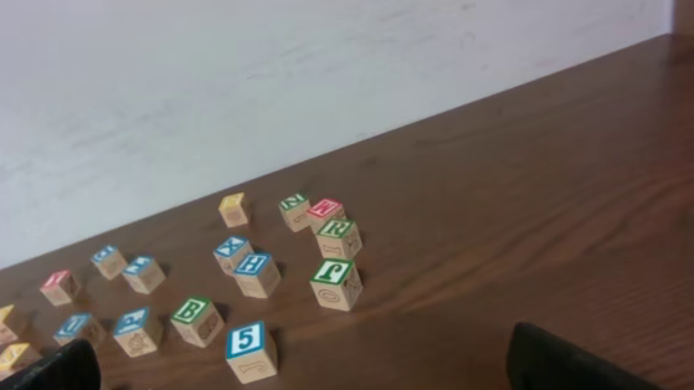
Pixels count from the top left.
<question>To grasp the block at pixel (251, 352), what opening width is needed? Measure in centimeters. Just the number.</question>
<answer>3.8</answer>
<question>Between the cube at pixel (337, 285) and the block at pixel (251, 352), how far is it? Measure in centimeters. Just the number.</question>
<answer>8.4</answer>
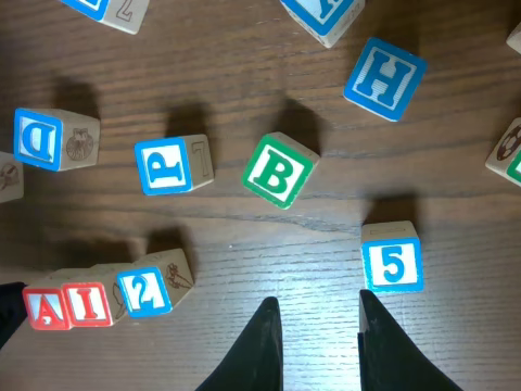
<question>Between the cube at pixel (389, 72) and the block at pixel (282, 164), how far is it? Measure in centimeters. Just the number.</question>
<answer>6.8</answer>
